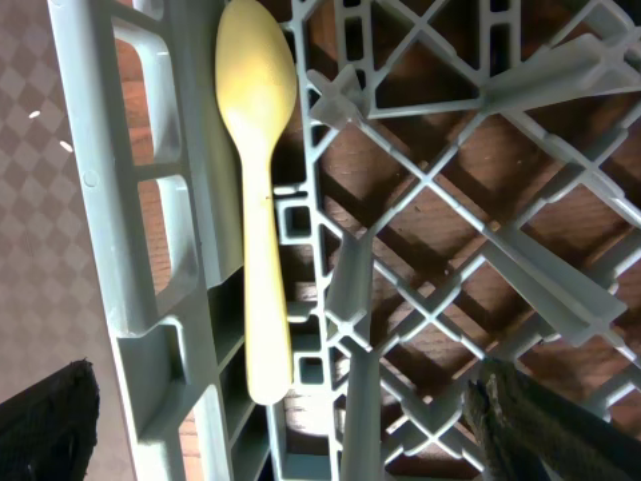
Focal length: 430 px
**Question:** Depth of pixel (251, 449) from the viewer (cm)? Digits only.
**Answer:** 19.0

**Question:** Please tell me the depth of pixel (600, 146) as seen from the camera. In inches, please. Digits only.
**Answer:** 6.1

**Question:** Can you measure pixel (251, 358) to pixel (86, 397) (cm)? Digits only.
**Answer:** 9.0

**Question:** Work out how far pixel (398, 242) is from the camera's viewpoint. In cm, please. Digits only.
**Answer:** 19.2

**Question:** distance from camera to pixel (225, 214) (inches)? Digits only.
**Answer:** 6.0

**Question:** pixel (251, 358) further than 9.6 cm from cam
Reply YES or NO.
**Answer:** YES.

